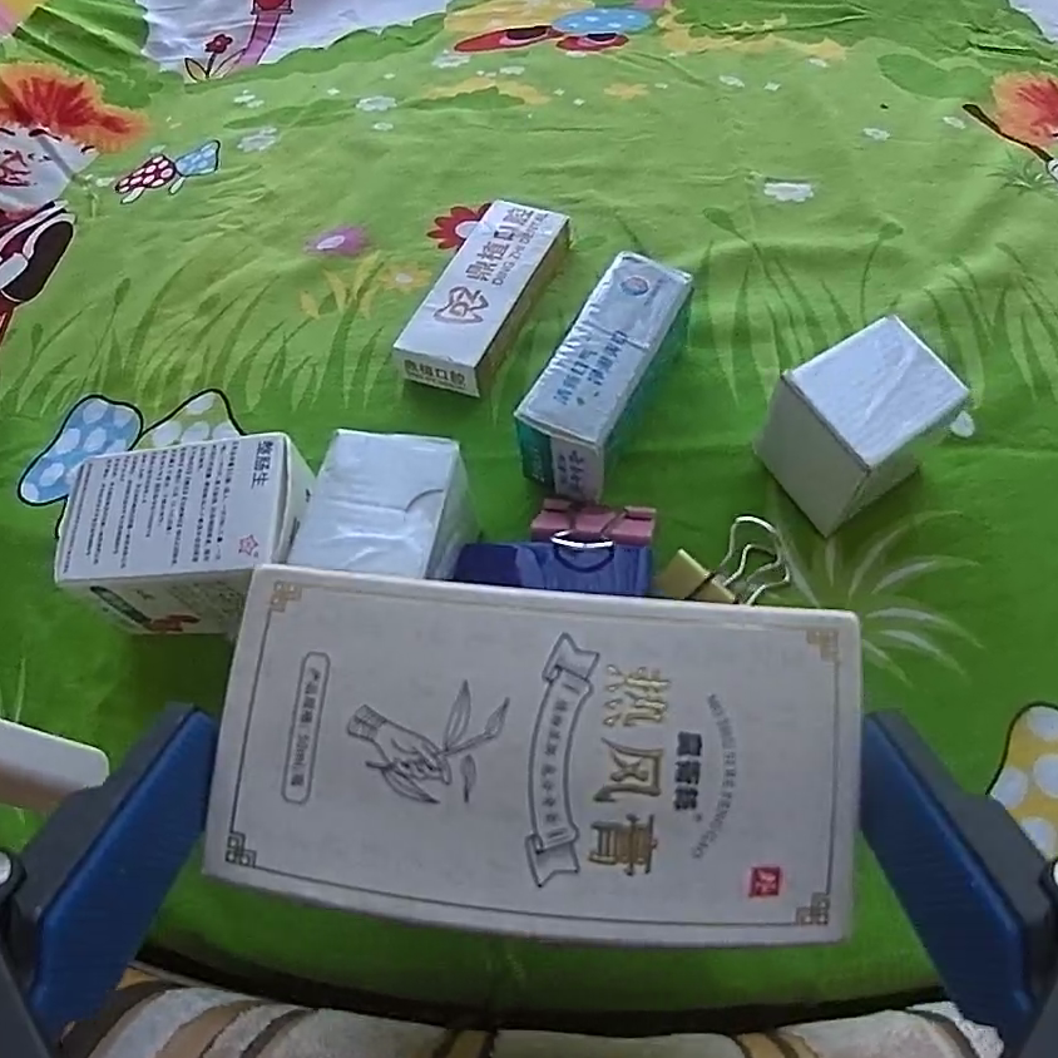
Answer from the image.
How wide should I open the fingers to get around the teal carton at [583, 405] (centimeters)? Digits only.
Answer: 3
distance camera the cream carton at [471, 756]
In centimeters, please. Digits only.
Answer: 10
